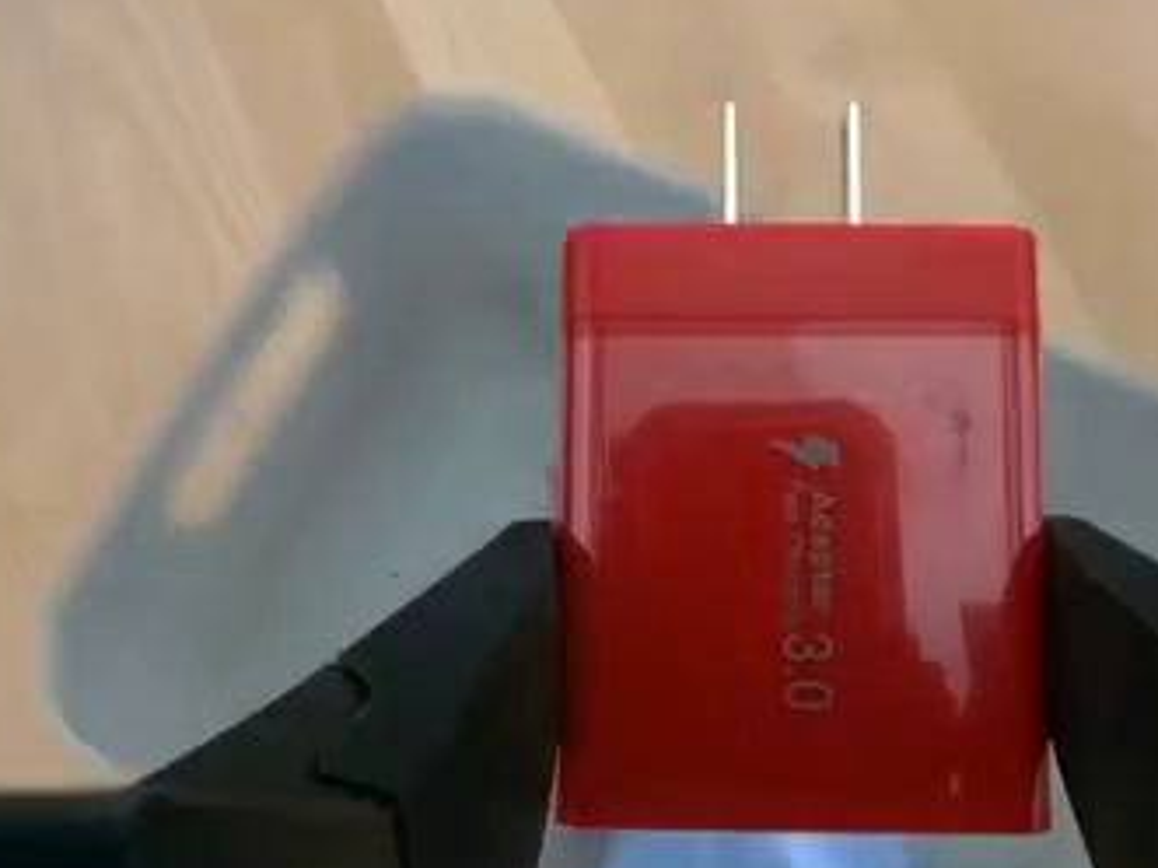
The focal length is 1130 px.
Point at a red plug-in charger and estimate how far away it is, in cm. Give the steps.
Pixel: (799, 509)
Endpoints: (801, 225), (801, 827)
Size in the image = 827 - 225 = 602 px
Physical size ≈ 5.2 cm
Depth = focal length · physical size / size in the image = 1130 · 5.2 / 602 = 9.8 cm
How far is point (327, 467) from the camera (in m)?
0.265
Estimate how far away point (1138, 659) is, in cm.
8.0
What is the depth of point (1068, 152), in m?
0.325
